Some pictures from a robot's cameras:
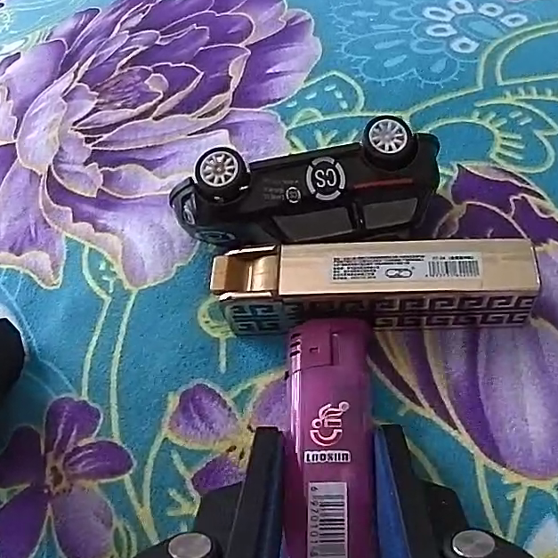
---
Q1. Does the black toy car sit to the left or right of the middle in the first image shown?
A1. Right.

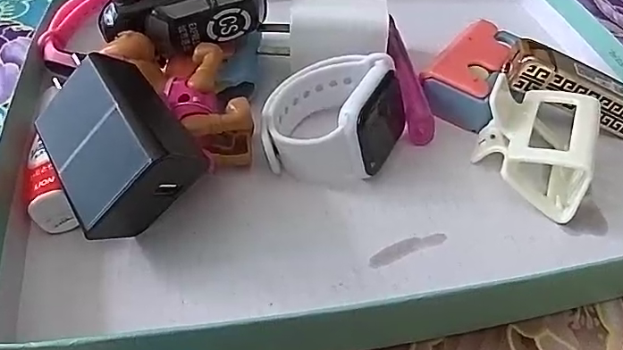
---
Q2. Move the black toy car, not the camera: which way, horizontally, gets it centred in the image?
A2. Right.

